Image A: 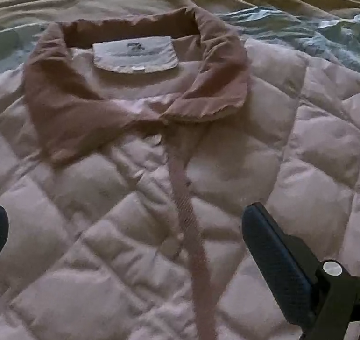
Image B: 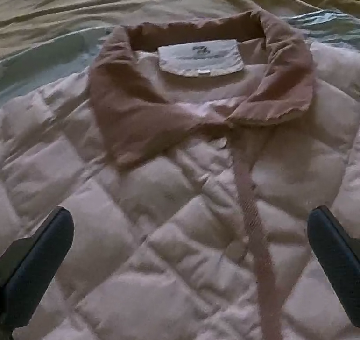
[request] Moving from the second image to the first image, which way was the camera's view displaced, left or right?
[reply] right
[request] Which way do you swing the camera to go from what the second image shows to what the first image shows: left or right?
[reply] right
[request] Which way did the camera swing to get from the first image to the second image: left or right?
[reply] left
